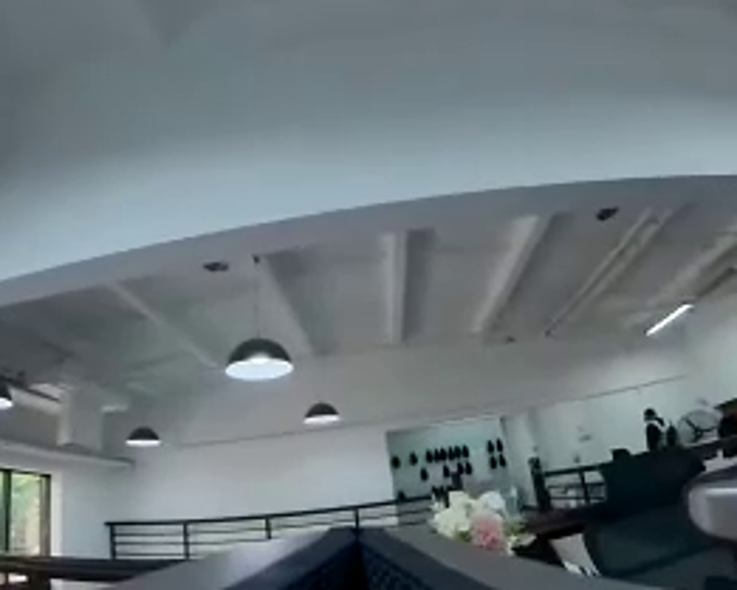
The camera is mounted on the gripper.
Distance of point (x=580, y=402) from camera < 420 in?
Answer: yes
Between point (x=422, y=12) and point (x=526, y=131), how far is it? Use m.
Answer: ~1.029 m
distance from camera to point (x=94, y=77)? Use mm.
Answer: 2090 mm from the camera.
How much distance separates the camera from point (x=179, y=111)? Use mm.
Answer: Approximately 1874 mm.
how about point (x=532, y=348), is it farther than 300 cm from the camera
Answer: yes
